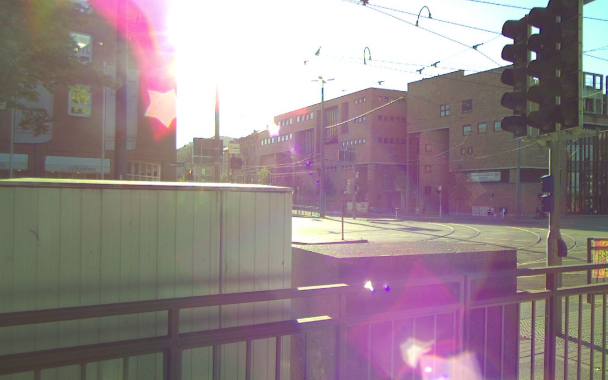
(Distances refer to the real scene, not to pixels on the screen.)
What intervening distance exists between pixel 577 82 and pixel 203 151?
3016 cm

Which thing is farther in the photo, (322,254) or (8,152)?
(8,152)

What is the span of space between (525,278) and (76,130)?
24413 millimetres

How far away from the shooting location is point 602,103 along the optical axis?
2610 inches

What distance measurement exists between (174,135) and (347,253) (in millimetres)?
18446

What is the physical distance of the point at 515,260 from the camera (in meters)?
11.7

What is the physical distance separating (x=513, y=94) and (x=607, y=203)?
2773 inches

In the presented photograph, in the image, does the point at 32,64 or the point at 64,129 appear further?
the point at 64,129

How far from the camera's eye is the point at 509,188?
61618mm

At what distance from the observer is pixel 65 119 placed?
84.3ft

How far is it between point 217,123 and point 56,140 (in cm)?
1053

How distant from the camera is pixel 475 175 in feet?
217

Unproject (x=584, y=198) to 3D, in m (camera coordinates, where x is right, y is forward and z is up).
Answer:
(39.87, 62.94, -1.14)

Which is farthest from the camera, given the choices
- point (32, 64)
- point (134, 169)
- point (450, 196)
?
point (450, 196)

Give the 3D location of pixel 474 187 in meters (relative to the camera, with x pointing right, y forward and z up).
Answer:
(25.08, 65.99, 0.39)

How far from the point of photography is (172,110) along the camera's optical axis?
28.1m

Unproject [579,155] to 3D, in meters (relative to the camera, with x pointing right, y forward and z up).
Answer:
(39.29, 63.34, 4.74)

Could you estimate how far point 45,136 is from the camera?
82.8 feet

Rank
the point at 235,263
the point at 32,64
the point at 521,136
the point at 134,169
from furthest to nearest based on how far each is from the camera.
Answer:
the point at 134,169, the point at 32,64, the point at 235,263, the point at 521,136

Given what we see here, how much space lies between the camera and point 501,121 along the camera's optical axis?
16.9 feet

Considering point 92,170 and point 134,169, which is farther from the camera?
point 134,169

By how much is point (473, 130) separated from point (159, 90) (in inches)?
2015

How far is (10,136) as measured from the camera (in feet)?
67.1
